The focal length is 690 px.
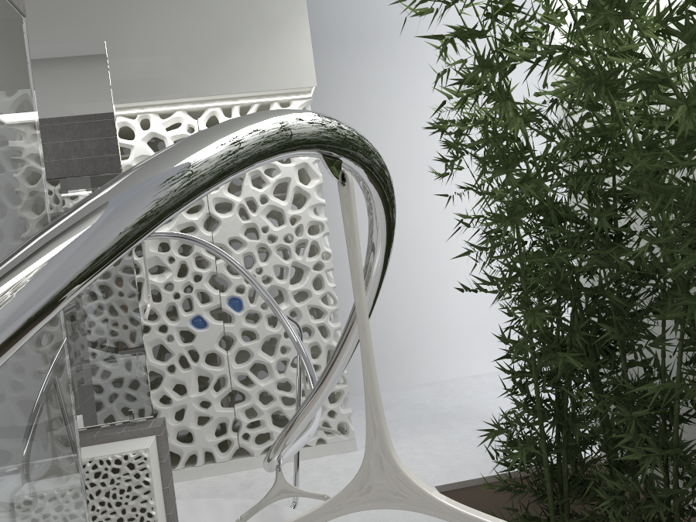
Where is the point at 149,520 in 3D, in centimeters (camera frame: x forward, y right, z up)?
(324, -92, -120)

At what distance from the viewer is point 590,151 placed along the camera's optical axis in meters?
3.36

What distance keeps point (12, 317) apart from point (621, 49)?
2497mm

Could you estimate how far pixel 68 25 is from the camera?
5.32 meters

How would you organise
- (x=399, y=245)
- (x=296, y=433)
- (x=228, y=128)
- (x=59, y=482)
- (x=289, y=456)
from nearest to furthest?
(x=228, y=128) < (x=59, y=482) < (x=296, y=433) < (x=289, y=456) < (x=399, y=245)

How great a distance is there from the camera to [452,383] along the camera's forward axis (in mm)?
8222

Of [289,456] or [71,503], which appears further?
[289,456]

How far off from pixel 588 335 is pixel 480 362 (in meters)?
5.11

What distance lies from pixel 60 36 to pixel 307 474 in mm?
3953

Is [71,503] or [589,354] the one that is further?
[589,354]

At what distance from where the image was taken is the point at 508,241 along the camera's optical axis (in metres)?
5.01

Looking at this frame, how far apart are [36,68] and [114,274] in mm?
1128

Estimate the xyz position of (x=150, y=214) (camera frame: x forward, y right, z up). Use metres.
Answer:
(0.61, -0.17, 0.04)

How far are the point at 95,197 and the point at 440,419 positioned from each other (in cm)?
641

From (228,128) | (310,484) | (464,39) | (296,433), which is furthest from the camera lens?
(310,484)

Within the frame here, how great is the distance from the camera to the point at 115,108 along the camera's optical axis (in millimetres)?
5713

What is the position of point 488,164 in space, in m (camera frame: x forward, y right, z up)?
(3.24, 0.67, 0.46)

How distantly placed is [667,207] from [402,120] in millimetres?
6299

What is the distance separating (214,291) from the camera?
19.4 feet

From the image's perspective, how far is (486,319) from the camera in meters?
8.58

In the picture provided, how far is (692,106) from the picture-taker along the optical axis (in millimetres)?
2135

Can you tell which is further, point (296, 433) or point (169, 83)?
point (169, 83)

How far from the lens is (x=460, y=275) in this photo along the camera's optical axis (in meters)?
8.53
